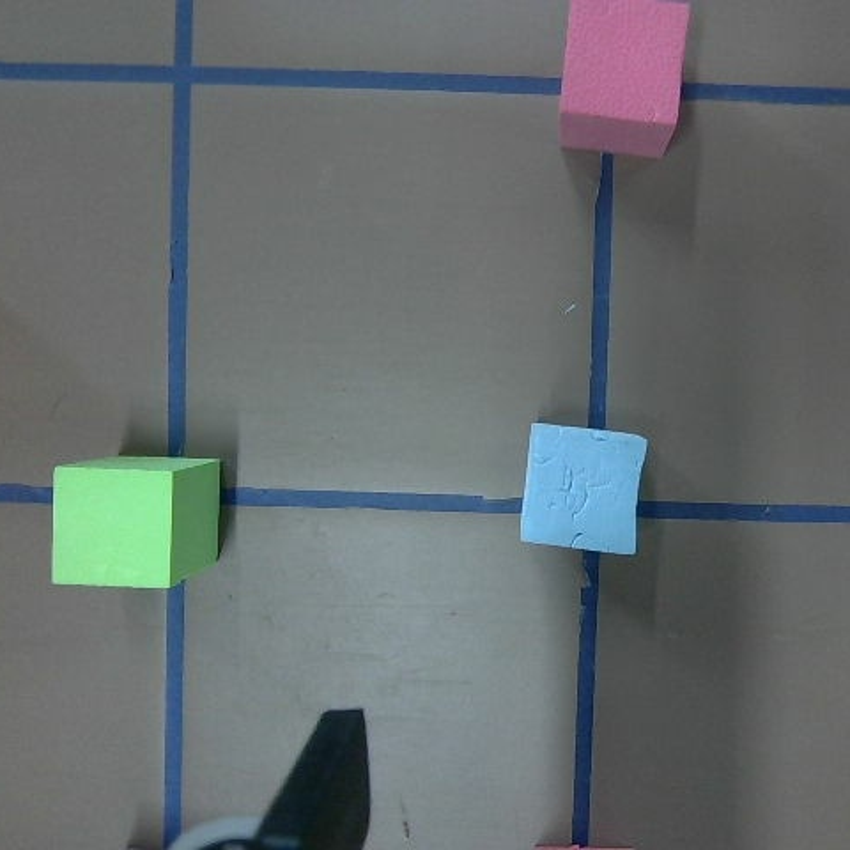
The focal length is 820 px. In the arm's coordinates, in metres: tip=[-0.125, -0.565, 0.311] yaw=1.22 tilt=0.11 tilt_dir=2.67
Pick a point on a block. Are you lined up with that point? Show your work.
Block: pixel (131, 517)
Spot straight below the gripper: (570, 541)
Error right in the image ≈ -0.221 m
Error up in the image ≈ 0.016 m
Image right, in the arm's axes = (cos(yaw), sin(yaw)) = (cos(1.22), sin(1.22)) = (0.344, 0.939)
Image up, in the arm's axes = (-sin(yaw), cos(yaw)) = (-0.939, 0.344)
Move = error right · image right + error up · image up = -0.221 · (0.344, 0.939) + 0.016 · (-0.939, 0.344) = (-0.091, -0.202) m
Target = tip + move = (-0.125, -0.565) + (-0.091, -0.202) = (-0.216, -0.767) m
Distance to move = √((-0.091)² + (-0.202)²) = 0.222 m
Lined up (within 0.02 m)? 0.222 ≥ 0.02, so no
